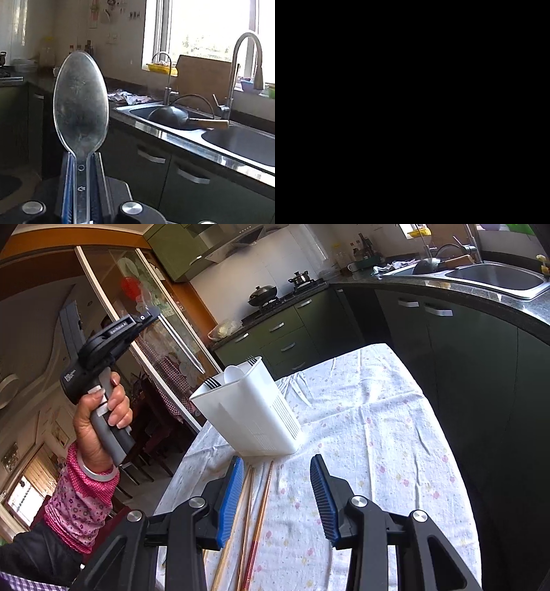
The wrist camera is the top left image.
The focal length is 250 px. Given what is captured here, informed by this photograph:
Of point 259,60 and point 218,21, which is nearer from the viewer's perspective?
point 259,60

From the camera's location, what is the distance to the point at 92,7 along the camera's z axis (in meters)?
1.90

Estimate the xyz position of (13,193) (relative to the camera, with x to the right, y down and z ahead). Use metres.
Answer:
(-0.860, 0.601, 1.536)

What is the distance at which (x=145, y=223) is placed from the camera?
77mm

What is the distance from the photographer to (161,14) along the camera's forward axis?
5.258ft

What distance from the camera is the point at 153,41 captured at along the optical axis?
1653 mm

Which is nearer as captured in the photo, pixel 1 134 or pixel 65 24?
pixel 1 134

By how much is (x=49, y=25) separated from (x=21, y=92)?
93.6 cm

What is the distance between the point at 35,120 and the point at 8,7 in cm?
113.2

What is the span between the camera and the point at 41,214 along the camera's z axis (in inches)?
2.92

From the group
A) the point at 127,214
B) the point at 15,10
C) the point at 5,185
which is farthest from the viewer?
the point at 15,10

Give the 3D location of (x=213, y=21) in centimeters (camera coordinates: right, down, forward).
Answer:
(47.5, -52.0, 136.3)

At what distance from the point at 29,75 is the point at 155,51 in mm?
1052

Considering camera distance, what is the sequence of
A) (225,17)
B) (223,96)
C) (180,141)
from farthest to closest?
(225,17) → (223,96) → (180,141)

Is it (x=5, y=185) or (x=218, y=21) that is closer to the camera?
(x=218, y=21)

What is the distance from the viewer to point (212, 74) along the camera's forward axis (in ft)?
4.12

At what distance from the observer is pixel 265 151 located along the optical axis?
3.088 feet

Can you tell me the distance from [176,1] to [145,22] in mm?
261

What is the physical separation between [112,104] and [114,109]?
85 mm

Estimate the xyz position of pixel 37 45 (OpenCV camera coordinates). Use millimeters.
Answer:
(-959, -650, 2184)

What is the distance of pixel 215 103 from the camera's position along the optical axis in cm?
108.5

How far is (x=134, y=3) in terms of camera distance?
63.62 inches

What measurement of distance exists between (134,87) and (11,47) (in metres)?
1.26
